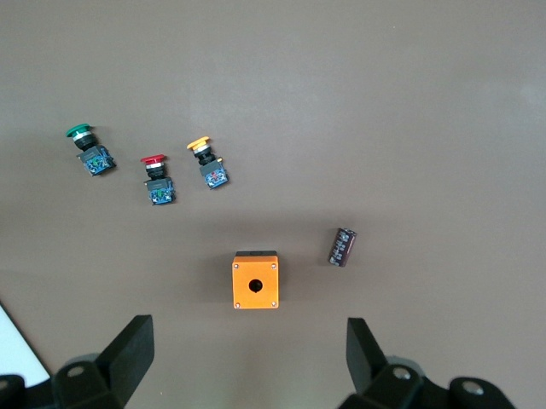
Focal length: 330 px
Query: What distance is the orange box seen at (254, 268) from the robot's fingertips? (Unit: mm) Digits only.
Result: 358
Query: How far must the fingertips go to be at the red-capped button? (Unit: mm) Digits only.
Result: 421
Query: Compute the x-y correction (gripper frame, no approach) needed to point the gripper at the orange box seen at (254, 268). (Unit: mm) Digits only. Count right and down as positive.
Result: (-18, 80)
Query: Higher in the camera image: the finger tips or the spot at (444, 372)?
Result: the finger tips
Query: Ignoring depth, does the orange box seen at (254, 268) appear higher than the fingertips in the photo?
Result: yes
